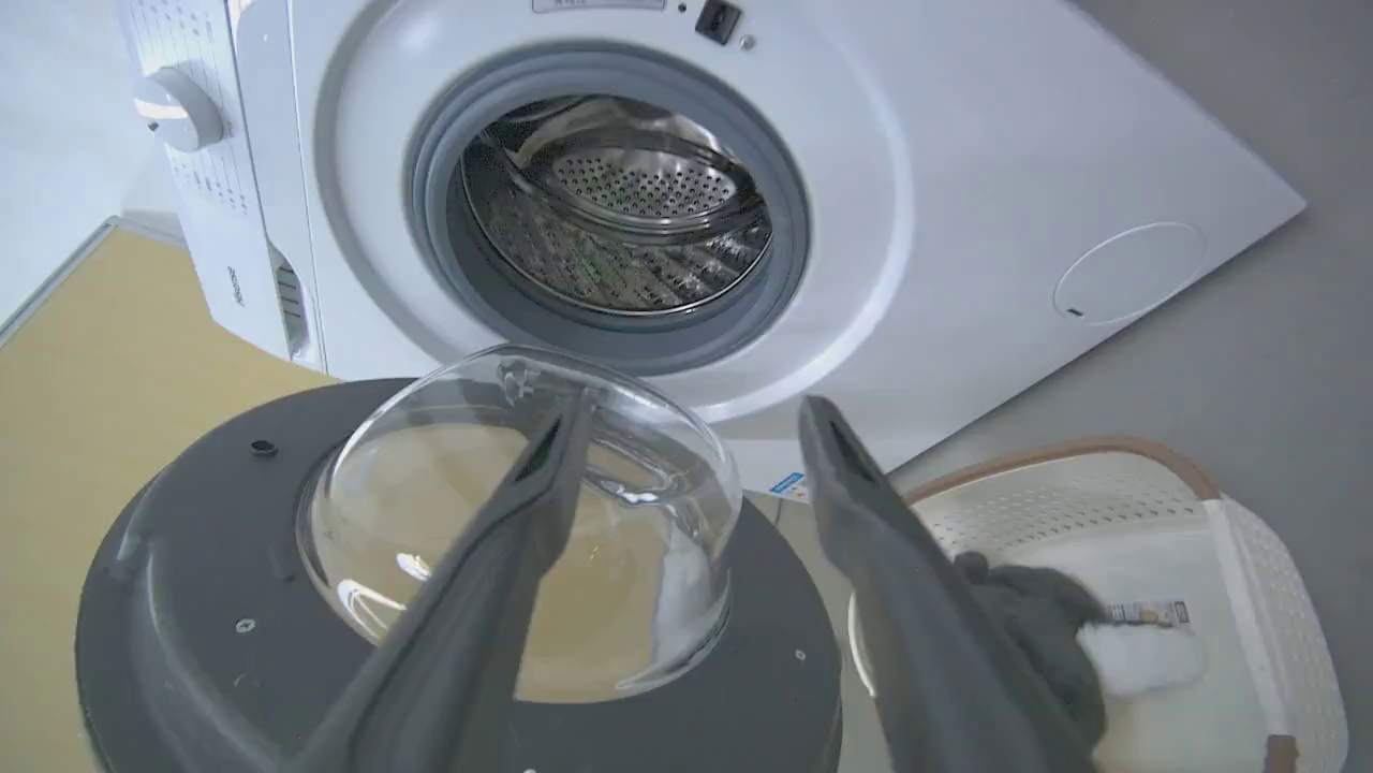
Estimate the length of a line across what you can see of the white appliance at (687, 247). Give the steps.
Physical span ≈ 94.0 cm
Edge pixels: (190, 247), (1244, 247)
Apparent span = 1244 − 190 = 1054 px
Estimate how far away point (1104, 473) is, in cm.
39.4
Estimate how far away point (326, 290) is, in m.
0.51
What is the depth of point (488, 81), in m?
0.35
